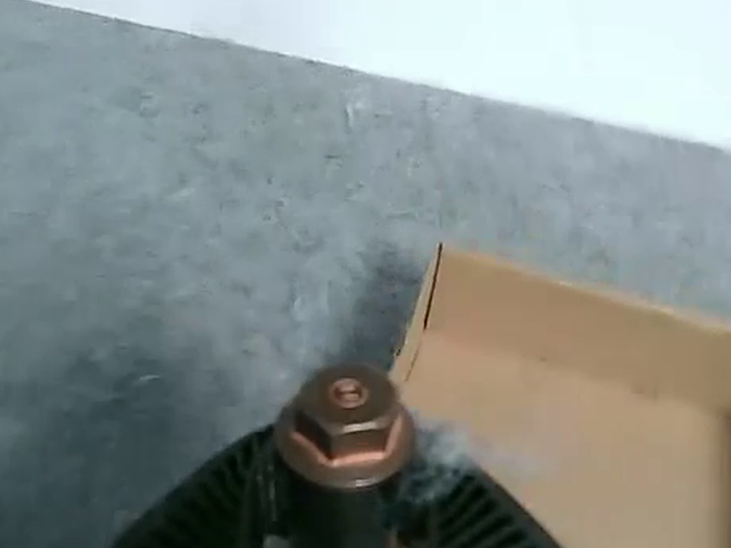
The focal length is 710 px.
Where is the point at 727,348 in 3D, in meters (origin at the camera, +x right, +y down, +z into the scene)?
(0.129, 0.027, 0.251)

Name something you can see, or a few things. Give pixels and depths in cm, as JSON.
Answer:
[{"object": "sleeved bolt", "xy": [345, 432], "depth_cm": 10.1}]

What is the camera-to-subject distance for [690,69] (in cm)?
36.0

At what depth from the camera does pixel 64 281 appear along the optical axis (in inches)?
12.07

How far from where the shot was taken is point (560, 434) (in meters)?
0.269

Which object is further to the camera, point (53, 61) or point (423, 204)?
point (53, 61)

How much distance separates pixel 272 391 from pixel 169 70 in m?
0.208

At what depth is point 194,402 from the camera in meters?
0.273

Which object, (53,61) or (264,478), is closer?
(264,478)

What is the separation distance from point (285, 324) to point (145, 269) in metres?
0.068

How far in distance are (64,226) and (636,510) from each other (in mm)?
265

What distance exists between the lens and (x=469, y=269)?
261mm

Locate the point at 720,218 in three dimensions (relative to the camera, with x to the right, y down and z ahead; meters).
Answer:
(0.174, -0.027, 0.348)

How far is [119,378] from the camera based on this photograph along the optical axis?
27.9cm

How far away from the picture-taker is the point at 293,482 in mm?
107

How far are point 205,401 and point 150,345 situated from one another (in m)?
0.035

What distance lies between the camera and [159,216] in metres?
0.332

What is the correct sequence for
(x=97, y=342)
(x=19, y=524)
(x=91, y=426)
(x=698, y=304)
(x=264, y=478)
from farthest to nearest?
(x=698, y=304)
(x=97, y=342)
(x=91, y=426)
(x=19, y=524)
(x=264, y=478)
